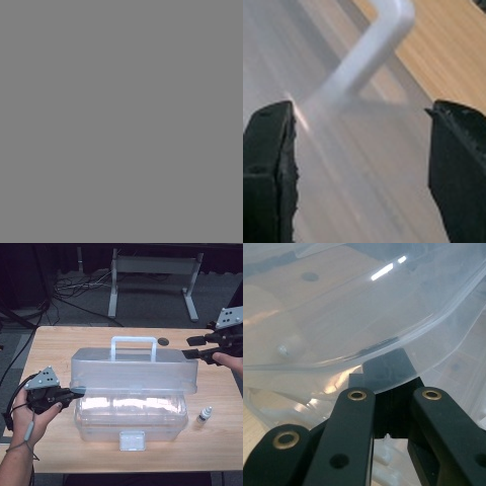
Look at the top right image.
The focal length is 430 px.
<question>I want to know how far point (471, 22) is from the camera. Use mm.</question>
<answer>approx. 584 millimetres</answer>
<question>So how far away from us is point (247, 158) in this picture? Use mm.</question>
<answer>approx. 74 millimetres</answer>
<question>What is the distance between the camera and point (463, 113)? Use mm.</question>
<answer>approx. 97 millimetres</answer>
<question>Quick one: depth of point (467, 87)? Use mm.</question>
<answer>approx. 520 millimetres</answer>
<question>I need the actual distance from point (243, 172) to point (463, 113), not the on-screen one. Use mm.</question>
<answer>approx. 51 millimetres</answer>
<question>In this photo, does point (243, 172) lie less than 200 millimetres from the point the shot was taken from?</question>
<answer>yes</answer>
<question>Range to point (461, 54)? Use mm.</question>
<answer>approx. 548 millimetres</answer>
